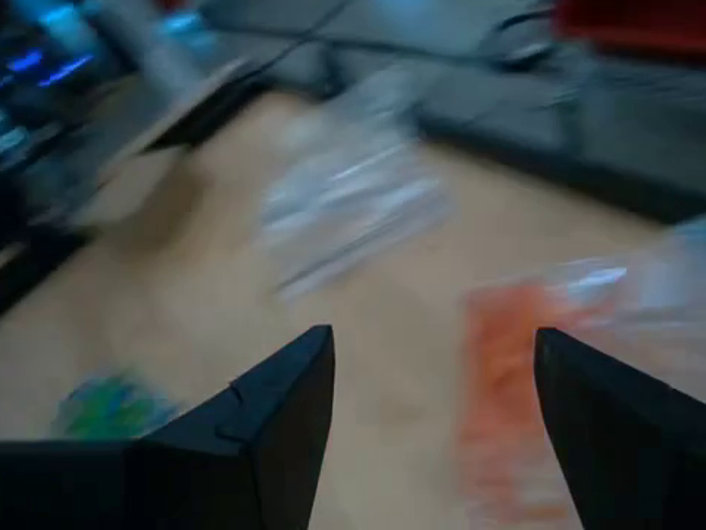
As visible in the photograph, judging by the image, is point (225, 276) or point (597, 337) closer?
point (597, 337)

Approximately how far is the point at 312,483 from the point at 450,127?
372mm

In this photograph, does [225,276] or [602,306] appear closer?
[602,306]

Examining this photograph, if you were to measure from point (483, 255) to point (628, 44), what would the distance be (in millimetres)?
937

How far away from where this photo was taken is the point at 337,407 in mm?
315

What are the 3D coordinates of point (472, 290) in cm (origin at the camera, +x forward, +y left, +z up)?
(32.1, -8.2, -1.8)

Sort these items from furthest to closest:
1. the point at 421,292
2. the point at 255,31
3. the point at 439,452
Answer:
the point at 255,31
the point at 421,292
the point at 439,452

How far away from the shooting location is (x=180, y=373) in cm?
40.3

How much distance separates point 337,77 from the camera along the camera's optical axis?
0.570 metres

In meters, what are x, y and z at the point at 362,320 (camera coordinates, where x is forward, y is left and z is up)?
(0.350, -0.008, -0.040)

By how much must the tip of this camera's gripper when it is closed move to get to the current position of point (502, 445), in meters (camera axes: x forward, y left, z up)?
(0.145, -0.063, -0.079)

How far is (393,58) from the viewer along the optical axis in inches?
84.87

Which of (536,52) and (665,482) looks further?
(536,52)

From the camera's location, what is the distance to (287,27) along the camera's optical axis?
9.933ft

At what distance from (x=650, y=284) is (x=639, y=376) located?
234mm

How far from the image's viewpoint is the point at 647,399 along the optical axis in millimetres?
65

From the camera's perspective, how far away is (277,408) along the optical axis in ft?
0.229

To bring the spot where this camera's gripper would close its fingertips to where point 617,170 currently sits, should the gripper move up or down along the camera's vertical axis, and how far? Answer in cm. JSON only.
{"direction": "up", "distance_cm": 8.3}

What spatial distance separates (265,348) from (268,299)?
4.8 cm

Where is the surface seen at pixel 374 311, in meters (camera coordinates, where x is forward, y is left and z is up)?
(0.350, -0.016, -0.034)

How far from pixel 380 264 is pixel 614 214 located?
171mm

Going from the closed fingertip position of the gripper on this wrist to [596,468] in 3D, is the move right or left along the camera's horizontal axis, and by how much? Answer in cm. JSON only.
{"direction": "right", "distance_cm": 2.1}

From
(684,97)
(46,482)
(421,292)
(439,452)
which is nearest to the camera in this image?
(46,482)

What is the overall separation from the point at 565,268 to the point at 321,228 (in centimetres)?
21.5

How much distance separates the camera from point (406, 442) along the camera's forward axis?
278 mm

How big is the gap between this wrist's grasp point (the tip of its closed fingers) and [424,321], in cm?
21.9

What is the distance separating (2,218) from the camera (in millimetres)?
586
